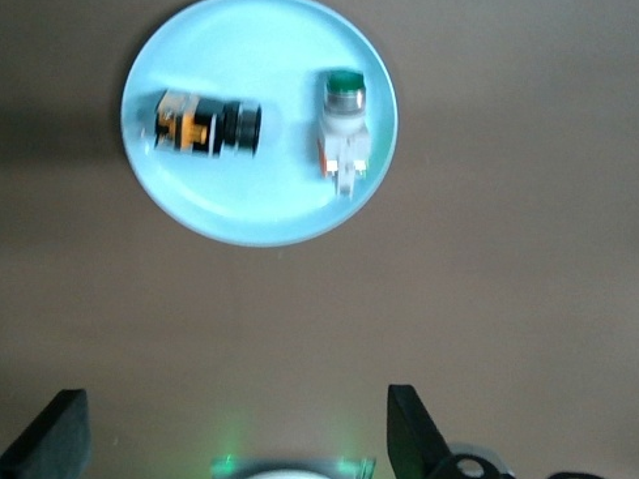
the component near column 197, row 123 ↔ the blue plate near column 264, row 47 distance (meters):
0.07
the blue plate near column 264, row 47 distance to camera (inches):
13
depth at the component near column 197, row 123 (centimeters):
32
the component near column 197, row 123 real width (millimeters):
37
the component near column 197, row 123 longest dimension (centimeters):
7
